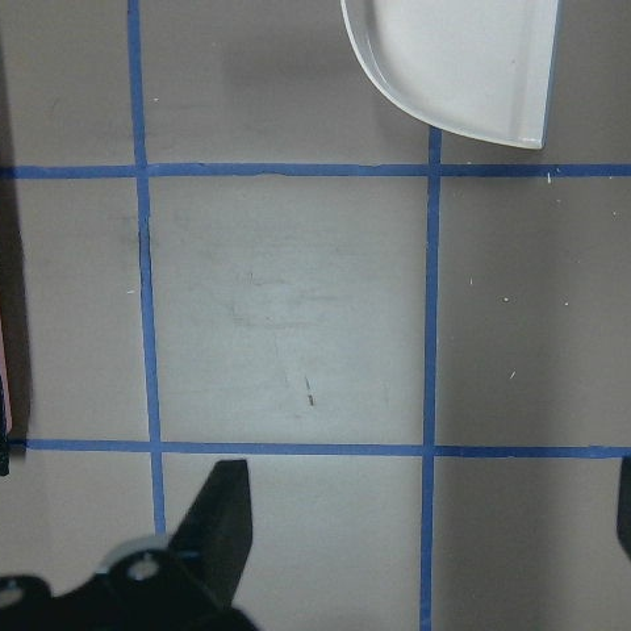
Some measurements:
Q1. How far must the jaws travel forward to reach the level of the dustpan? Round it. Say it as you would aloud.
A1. Thirty-six centimetres

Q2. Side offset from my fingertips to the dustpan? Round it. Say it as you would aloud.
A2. Four centimetres right

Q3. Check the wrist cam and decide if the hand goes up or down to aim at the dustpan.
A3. Up

